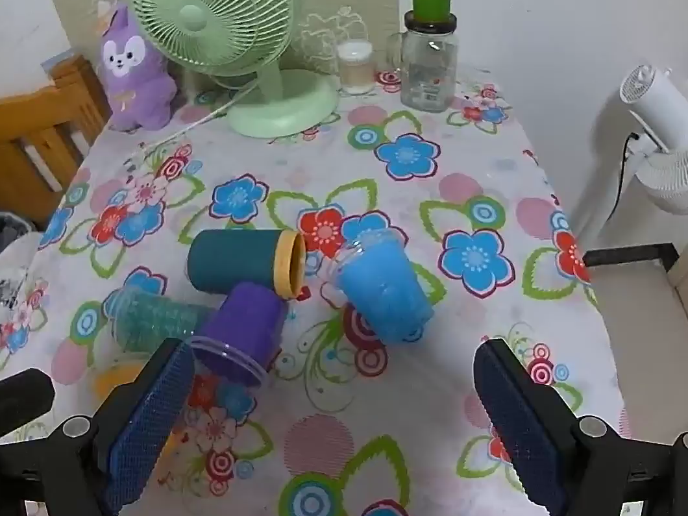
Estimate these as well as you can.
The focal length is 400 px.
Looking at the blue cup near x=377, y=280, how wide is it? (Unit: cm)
Around 6.1 cm across.

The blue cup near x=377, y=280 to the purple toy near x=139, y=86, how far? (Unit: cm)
Around 50.6 cm.

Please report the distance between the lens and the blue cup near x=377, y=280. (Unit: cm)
Depth: 32.7 cm.

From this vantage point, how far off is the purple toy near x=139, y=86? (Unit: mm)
Maybe 562 mm.

